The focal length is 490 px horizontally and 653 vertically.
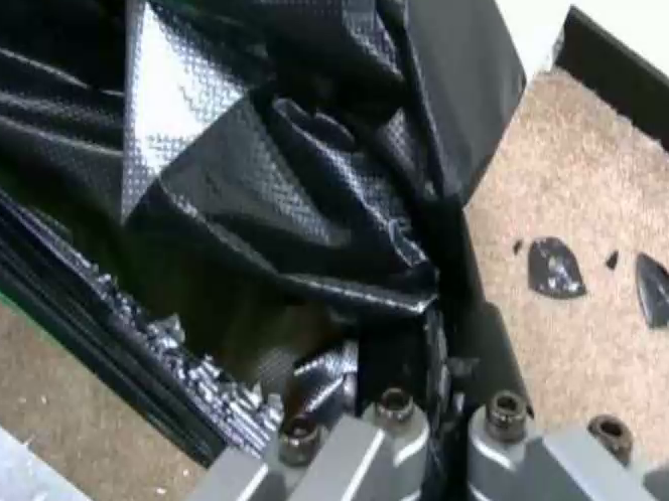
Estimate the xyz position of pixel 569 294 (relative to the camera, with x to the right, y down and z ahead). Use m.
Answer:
(0.218, 0.030, 0.430)

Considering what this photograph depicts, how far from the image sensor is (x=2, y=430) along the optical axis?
0.336 metres

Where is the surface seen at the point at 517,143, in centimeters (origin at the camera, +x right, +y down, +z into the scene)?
(18.9, -8.3, 48.8)

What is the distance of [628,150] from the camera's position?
512 mm

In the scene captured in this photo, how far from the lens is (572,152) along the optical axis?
1.627 ft

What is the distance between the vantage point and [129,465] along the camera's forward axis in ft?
1.109

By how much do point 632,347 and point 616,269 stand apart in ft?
0.198

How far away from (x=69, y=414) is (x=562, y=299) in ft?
1.302

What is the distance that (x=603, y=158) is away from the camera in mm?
499

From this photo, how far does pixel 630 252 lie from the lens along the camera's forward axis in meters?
0.458

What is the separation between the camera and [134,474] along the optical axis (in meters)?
0.336

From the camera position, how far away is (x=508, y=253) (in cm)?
43.8

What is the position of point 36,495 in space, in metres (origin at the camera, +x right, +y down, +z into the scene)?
(-0.184, 0.115, 0.324)

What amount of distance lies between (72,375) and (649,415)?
460 mm

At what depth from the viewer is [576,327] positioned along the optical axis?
421 mm
